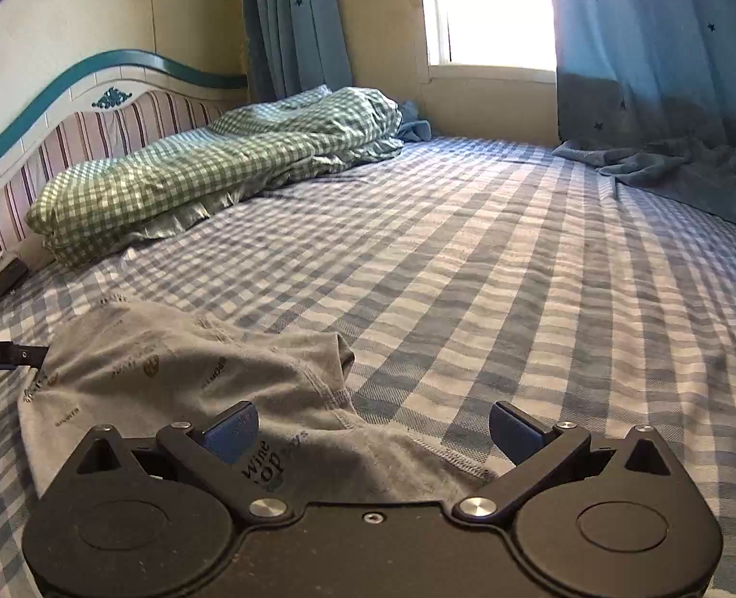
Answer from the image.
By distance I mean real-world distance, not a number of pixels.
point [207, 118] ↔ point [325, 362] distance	149.7 centimeters
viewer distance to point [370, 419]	20.4 centimeters
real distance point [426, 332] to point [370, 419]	9.2 centimeters
